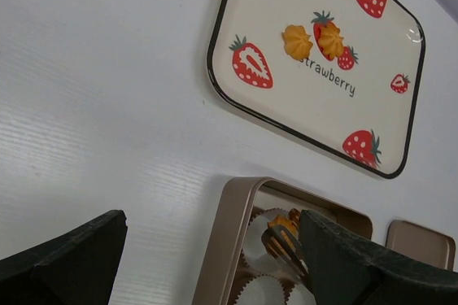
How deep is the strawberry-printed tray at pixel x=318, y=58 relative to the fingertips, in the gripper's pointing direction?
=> Around 30.1 centimetres.
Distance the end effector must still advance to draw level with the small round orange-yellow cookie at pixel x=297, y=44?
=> Around 29.6 centimetres.
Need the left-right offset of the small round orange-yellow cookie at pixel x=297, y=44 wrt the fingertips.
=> Right 9.7 centimetres.
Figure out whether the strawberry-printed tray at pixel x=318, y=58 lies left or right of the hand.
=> Right.
